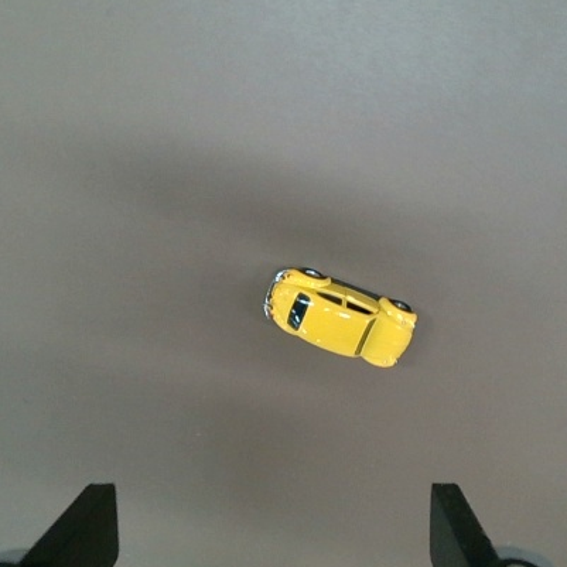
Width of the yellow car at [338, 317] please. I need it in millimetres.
50

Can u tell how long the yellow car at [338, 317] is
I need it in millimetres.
106

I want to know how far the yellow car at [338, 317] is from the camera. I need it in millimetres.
371

